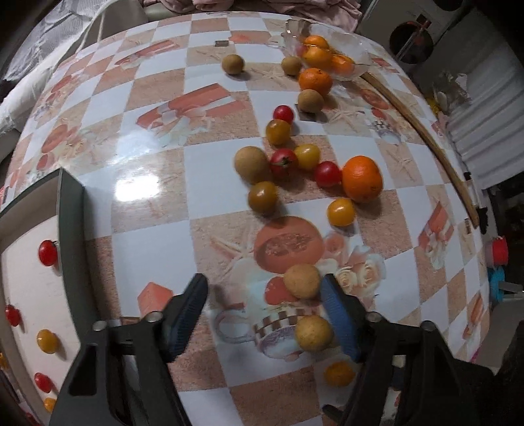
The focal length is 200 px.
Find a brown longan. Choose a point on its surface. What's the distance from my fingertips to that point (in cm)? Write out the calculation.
Where the fingertips would meet: pixel (263, 276), depth ≈ 13.1 cm
Brown longan: pixel (301, 281), depth ≈ 12.0 cm
Ahead = object depth - fingertip depth = 12.0 - 13.1 = -1.1 cm
Right of the fingertips ≈ 2.4 cm
Down from the fingertips ≈ 0.0 cm
Distance = √(ahead² + right² + down²) = √((-1.1)² + 2.4² + 0.0²) = 2.6 cm
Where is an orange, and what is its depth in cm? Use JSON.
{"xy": [362, 179], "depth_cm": 13.7}
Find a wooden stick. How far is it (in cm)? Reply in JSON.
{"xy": [422, 131], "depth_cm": 20.9}
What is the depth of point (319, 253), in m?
0.148
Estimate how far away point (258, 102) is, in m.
0.174
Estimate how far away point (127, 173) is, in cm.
13.6
